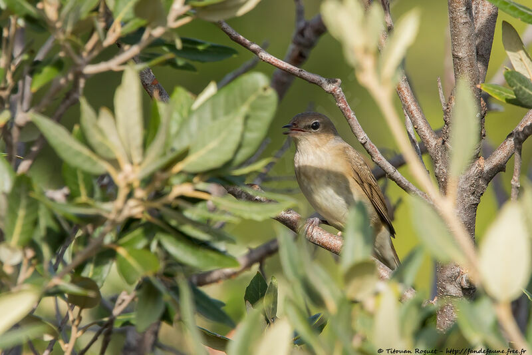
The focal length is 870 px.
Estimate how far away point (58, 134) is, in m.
0.487
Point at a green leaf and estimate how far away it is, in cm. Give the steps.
Position in the image: (463, 130)
Edges: (456, 180), (465, 82)
Span in the image = √((465 - 456)² + (180 - 82)²) = 98 px
Real span ≈ 5.3 cm
Depth = focal length · real span / span in the image = 870 · 5.3 / 98 = 47.1 cm
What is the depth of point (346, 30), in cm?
46.0
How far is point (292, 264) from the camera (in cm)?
47.9
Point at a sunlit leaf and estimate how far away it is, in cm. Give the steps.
Position in the image: (130, 114)
Edges: (127, 67), (133, 162)
Span in the image = √((133 - 127)² + (162 - 67)²) = 95 px
Real span ≈ 5.4 cm
Depth = focal length · real span / span in the image = 870 · 5.4 / 95 = 49.5 cm
